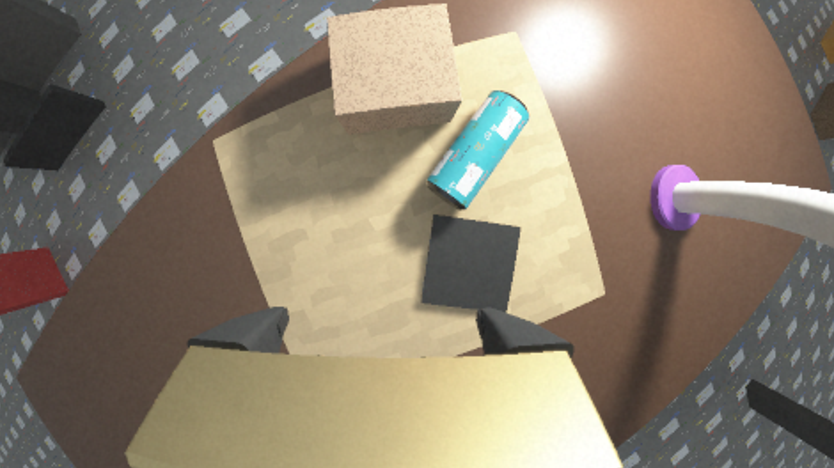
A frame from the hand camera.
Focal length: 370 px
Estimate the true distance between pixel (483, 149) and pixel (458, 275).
about 14.5cm
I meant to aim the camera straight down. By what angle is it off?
about 4 degrees
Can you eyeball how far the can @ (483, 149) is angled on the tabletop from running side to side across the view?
about 54 degrees
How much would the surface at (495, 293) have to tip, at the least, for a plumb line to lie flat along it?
about 90 degrees
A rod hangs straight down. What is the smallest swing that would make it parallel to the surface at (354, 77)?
about 90 degrees
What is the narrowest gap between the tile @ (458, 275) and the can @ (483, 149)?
about 1.1cm
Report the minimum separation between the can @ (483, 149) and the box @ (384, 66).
about 1.6cm
